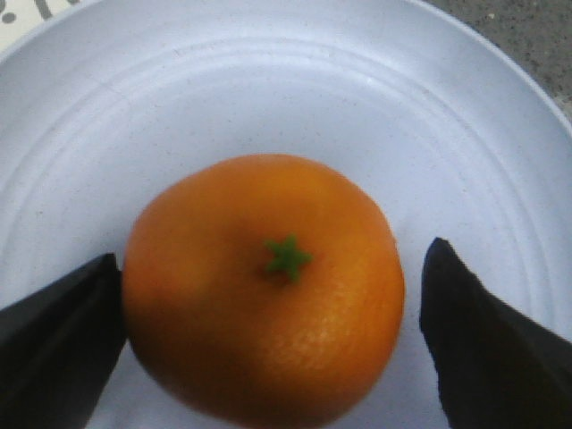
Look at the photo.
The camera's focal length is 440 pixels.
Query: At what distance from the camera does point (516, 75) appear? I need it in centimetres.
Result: 15.8 cm.
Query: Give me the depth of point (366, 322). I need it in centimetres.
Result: That's 9.1 cm.
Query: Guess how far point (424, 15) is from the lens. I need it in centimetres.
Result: It's roughly 16.2 cm from the lens.
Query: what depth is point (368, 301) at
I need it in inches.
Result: I'd say 3.6 in.
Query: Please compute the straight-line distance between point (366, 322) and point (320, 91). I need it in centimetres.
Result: The distance is about 10.7 cm.
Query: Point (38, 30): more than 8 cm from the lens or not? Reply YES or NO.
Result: YES
